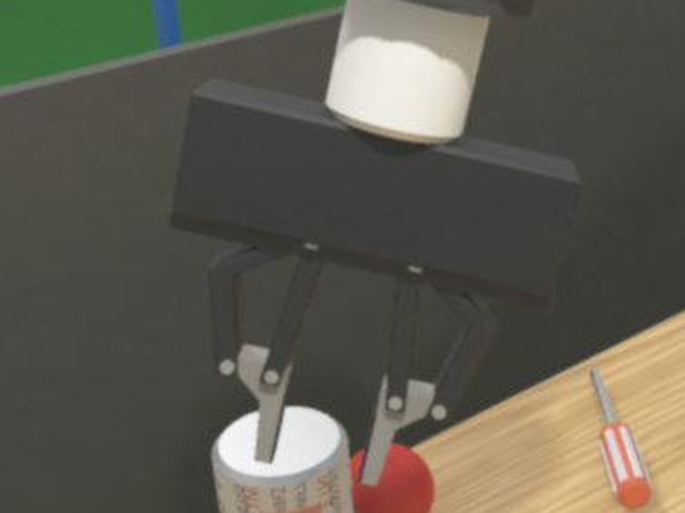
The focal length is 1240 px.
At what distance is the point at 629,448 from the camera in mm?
792

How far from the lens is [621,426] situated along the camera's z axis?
81.7 cm

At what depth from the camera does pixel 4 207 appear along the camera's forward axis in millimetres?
986

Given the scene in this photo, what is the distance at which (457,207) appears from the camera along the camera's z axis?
15.25 inches

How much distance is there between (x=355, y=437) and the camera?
1.291 metres

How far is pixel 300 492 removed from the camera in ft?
2.148

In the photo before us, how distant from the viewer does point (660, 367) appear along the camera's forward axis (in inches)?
36.19

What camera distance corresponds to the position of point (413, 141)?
0.384 metres
